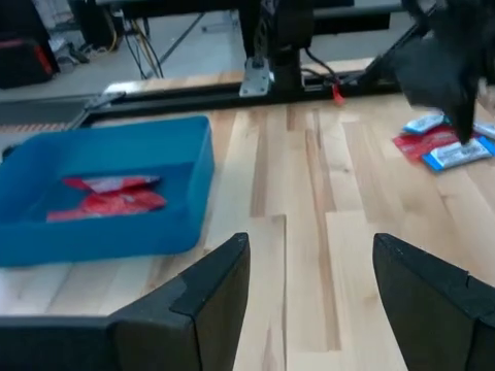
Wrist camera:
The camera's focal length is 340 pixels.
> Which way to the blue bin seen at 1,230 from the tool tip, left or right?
Left.
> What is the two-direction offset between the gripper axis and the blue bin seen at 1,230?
27.8 centimetres to the left / 8.9 centimetres down.
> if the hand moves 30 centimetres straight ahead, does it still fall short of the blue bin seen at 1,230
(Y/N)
N.
